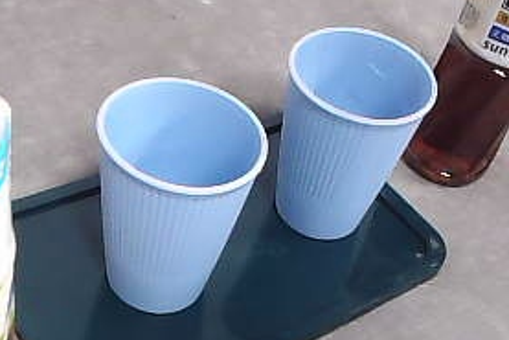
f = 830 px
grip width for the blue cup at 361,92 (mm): 69
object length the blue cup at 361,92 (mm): 121
